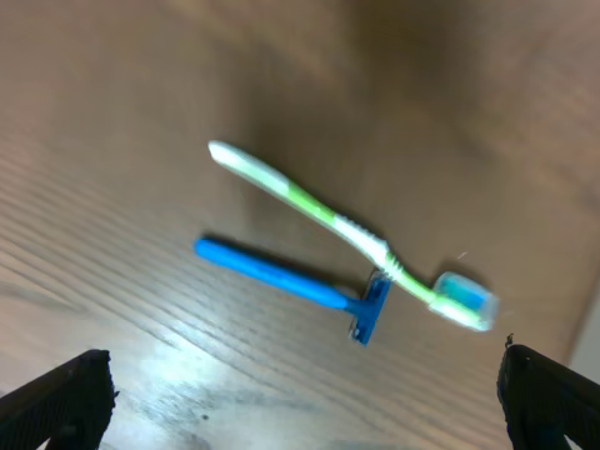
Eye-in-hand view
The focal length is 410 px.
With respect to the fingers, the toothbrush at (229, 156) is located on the left.
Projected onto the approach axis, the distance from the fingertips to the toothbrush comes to 15.6 cm.
